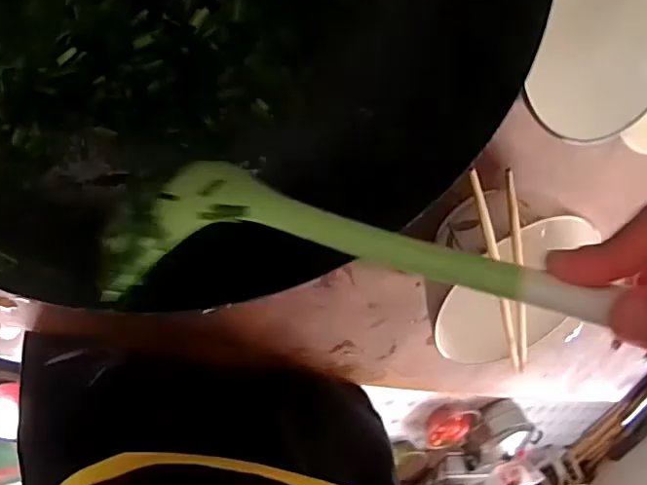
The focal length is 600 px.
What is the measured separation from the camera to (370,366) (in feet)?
1.895

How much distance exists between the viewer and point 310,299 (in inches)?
19.16

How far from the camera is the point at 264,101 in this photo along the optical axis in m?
0.309

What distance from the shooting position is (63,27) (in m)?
0.240
